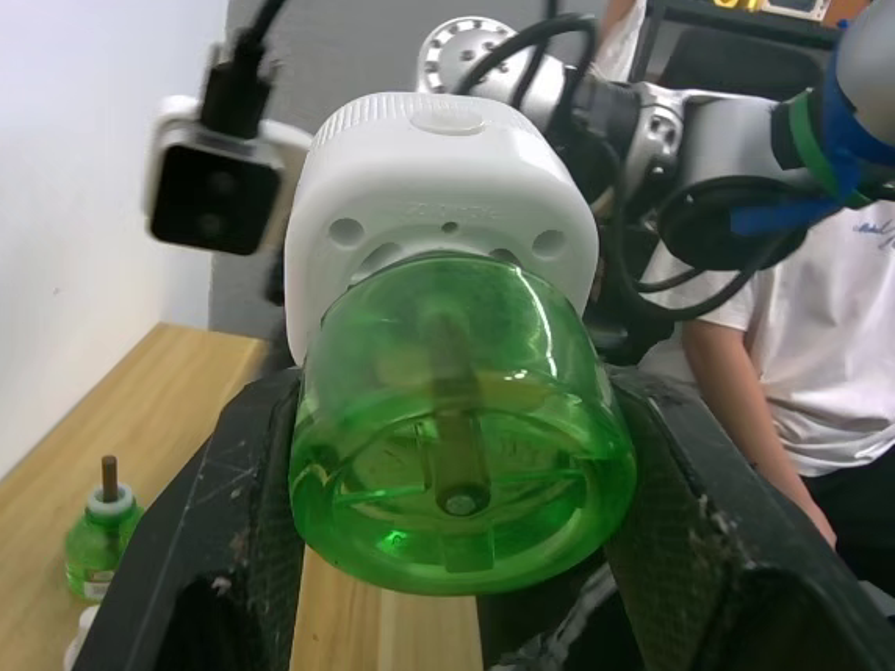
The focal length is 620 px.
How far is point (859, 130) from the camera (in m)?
0.239
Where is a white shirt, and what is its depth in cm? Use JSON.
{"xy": [817, 315], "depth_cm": 82.9}
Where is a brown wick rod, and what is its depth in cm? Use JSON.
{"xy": [110, 487], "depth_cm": 29.4}
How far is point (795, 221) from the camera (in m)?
0.273
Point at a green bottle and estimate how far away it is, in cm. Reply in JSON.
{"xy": [462, 460], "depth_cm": 7.0}
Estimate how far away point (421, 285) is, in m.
0.082
